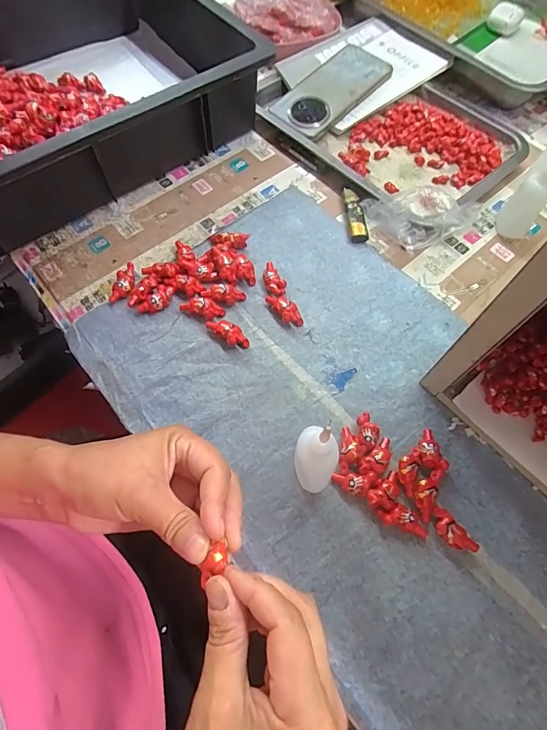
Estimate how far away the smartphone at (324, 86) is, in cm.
49.9
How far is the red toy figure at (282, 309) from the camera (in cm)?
37.6
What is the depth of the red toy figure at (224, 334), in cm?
36.4
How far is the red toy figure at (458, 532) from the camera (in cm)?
29.5
